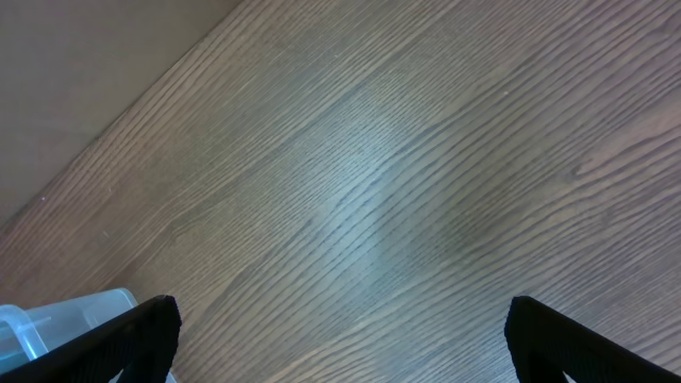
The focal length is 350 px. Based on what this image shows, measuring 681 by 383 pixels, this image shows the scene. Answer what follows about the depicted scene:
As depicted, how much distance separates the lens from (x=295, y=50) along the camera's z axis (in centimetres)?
39.2

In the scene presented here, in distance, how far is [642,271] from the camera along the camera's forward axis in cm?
32.2

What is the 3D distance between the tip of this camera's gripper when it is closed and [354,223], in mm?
285

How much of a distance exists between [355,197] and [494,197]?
14.2 centimetres

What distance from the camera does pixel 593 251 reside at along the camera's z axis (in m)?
0.331

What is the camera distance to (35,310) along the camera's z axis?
0.329m

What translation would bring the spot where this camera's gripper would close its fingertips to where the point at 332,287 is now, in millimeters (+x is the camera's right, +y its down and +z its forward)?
(-5, 74, 290)

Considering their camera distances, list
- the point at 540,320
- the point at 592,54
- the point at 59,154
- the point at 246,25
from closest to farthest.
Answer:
the point at 540,320 → the point at 592,54 → the point at 246,25 → the point at 59,154

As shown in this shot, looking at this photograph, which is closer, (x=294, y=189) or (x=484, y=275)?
(x=484, y=275)

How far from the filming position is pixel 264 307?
1.318 feet

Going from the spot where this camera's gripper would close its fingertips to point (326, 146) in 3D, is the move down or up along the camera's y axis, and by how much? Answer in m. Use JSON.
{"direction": "up", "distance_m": 0.084}

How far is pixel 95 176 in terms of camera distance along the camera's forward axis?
1.471ft

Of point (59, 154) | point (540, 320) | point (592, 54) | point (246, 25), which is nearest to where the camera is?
point (540, 320)

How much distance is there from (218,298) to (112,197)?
19.4cm

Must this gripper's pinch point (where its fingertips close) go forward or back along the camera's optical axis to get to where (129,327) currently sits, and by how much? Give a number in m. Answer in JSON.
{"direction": "back", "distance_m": 0.020}

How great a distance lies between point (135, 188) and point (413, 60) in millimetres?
370

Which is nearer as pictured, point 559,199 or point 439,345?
point 559,199

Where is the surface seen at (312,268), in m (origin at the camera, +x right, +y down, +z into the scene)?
(-0.028, 0.088, 0.389)

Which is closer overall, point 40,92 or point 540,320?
point 540,320

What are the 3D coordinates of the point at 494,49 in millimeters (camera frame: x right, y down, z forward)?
(159, -143, 348)

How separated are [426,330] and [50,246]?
49.9 cm

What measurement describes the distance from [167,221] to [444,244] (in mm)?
330

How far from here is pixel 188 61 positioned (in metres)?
0.419

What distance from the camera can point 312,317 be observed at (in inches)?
15.35

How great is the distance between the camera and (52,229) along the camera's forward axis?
18.24 inches

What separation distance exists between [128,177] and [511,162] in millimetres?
452

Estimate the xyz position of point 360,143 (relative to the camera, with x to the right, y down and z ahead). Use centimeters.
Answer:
(2.5, -5.1, 37.7)
